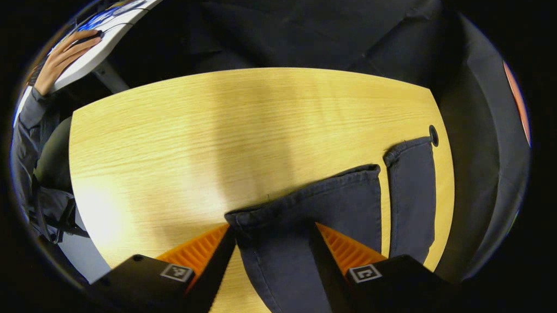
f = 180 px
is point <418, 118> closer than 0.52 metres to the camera Yes
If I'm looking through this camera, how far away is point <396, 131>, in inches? 8.8 inches, roughly.
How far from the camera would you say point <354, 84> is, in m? The depth is 0.213 metres.
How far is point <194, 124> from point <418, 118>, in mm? The distance is about 370 millimetres.
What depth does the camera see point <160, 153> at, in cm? 13.7 centimetres.
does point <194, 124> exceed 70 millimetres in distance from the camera Yes
